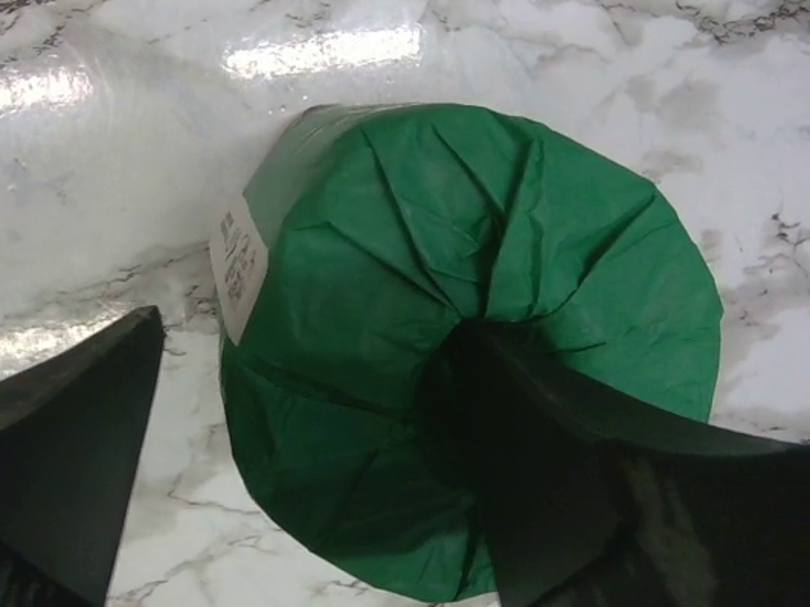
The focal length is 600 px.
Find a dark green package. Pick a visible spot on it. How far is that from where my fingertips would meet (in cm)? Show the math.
Where the fingertips would meet: pixel (301, 323), depth ≈ 14.9 cm
Dark green package: pixel (401, 221), depth ≈ 11.3 cm
Ahead = object depth - fingertip depth = 11.3 - 14.9 = -3.6 cm
Right of the fingertips ≈ 2.0 cm
Down from the fingertips ≈ -2.4 cm
Total distance = √(ahead² + right² + down²) = √((-3.6)² + 2.0² + (-2.4)²) = 4.8 cm
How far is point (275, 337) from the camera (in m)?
0.112
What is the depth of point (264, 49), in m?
0.209
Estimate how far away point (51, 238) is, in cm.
20.8
